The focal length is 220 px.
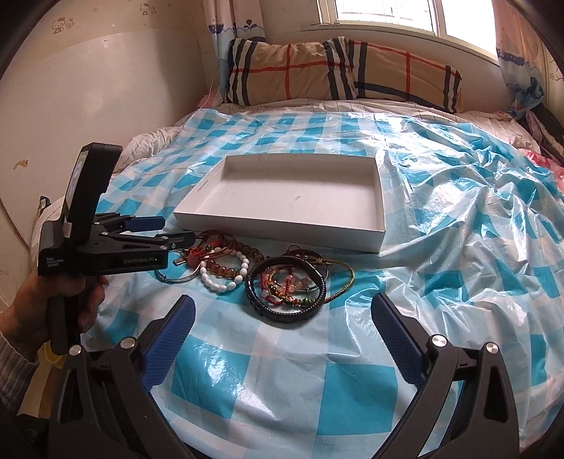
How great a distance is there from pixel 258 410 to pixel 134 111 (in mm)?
1137

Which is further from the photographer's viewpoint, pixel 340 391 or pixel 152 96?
pixel 152 96

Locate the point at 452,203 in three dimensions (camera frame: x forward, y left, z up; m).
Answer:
(0.245, -0.249, 0.048)

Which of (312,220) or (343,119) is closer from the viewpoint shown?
(312,220)

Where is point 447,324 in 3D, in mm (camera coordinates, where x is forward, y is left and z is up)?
(138, -144, -77)

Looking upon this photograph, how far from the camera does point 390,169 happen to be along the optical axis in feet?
1.107

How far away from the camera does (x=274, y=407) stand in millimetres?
113

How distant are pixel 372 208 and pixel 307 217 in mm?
96

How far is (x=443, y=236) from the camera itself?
0.669 ft

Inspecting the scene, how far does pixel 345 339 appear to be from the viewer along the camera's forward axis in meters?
0.152

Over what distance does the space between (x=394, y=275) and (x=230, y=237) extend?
0.207m

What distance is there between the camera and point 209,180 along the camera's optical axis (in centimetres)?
37.6

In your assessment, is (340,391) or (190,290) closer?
(340,391)

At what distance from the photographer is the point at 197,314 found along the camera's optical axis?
0.181 metres

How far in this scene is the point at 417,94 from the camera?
682 millimetres

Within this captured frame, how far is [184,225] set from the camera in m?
0.308

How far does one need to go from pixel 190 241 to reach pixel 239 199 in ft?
0.456

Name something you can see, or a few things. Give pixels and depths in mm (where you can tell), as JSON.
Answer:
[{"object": "plastic sheet", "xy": [476, 212]}, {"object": "empty white box", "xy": [275, 226], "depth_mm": 261}, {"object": "black braided bangle", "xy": [286, 313]}]
